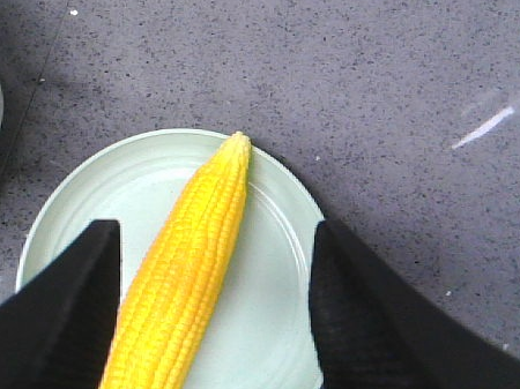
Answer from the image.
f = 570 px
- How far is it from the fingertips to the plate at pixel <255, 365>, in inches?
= 10.4
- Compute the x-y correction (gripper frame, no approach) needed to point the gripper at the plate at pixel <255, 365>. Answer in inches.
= right by 1.0 and down by 7.8
